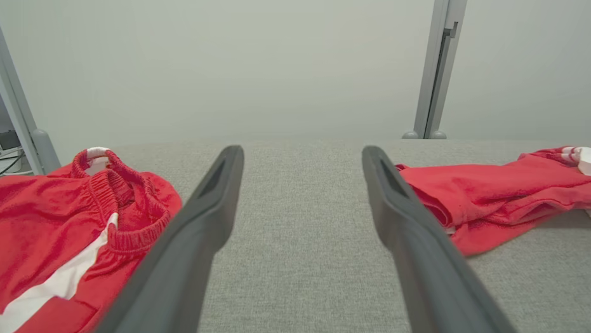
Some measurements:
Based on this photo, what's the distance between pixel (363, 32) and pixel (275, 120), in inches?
The distance is about 11.6 inches.
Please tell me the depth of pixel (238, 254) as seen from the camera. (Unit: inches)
It's 11.0 inches away.
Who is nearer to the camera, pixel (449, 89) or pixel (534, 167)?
Looks like pixel (534, 167).
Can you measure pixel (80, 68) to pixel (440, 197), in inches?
approx 32.8 inches
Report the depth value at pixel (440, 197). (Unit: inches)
I'd estimate 10.3 inches.
